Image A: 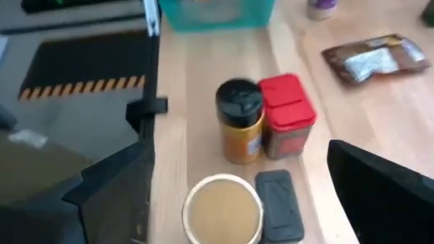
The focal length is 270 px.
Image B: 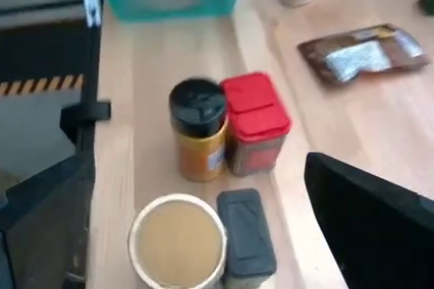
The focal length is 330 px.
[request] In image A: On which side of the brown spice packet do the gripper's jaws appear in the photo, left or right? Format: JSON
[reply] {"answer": "left"}
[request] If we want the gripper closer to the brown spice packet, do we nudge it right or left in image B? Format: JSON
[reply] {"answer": "right"}
